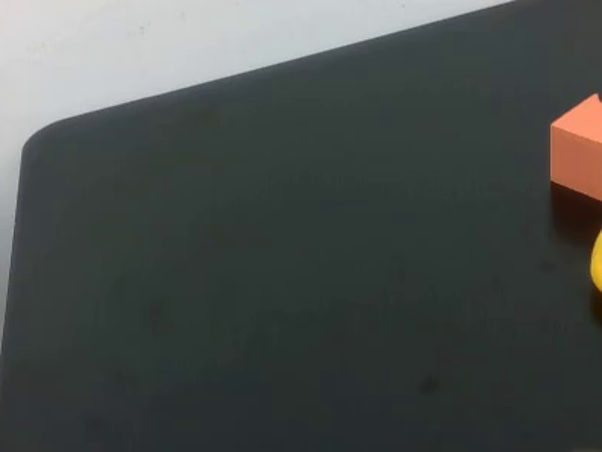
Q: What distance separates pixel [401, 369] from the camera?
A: About 42.9 centimeters
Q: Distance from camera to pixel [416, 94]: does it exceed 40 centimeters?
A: Yes
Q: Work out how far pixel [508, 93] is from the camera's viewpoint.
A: About 61.2 centimeters
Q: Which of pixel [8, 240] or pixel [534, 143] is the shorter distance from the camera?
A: Pixel [534, 143]
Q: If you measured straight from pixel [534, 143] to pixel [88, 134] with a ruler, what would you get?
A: About 31.2 centimeters
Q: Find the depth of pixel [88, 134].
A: About 66.9 centimeters
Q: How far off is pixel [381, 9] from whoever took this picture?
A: About 70.3 centimeters
